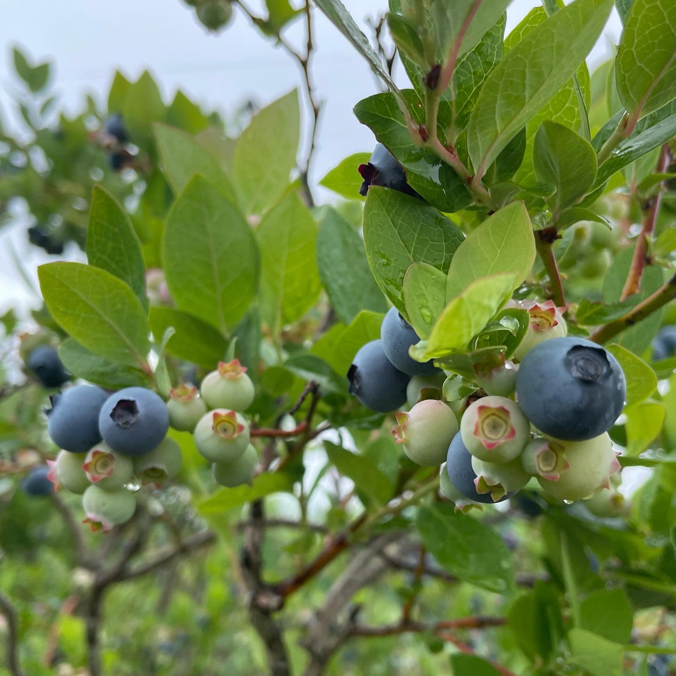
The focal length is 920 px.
Please identify which of the ripe blue blueberry near [571, 388] and the green leaf near [209, 257] is nearest the camera.
ripe blue blueberry
What's the minimum gripper opening that fits around the green leaf near [209, 257]? [centimetres] Roughly is fine.
2
How wide is the blueberry cluster near [505, 414], so I know how far to open the claw? [centimetres] Roughly is fine.
4
Kindly provide the distance between the green leaf near [209, 257] and the blueberry cluster near [505, 414]. [centimetres] Roughly is fine.
11
How far back from the lens is the unripe green berry near [583, 468]? [centimetres] Roughly is fine.
15
